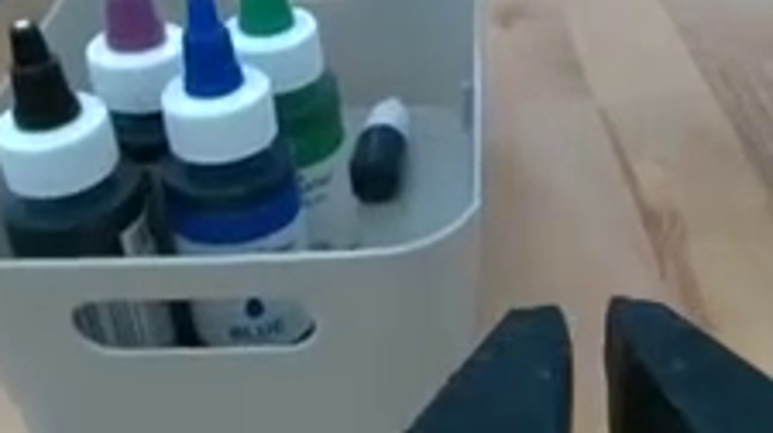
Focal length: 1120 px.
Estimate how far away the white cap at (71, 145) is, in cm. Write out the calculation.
Physical span ≈ 2.7 cm
Endpoints: (0, 162), (114, 135)
Span in pixels = √((114 - 0)² + (162 - 135)²) = 117 px
Distance = focal length · physical span / span in pixels = 1120 · 2.7 / 117 = 25.8 cm
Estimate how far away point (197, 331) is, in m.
0.280
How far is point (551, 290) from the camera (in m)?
0.367
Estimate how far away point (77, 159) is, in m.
0.269
